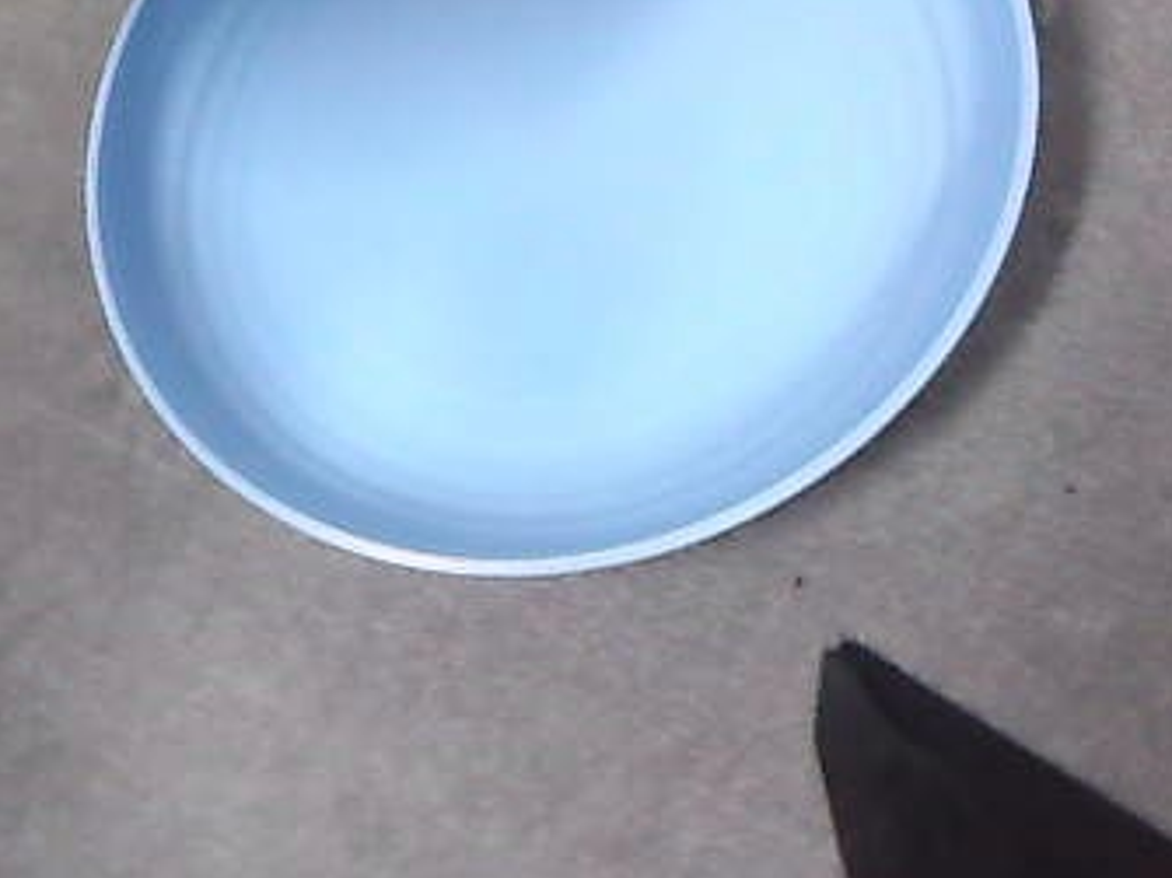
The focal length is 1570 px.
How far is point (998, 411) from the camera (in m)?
0.31
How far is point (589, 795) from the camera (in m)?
0.30
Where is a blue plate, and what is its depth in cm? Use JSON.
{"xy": [568, 131], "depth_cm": 35.1}
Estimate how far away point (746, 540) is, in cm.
31.3
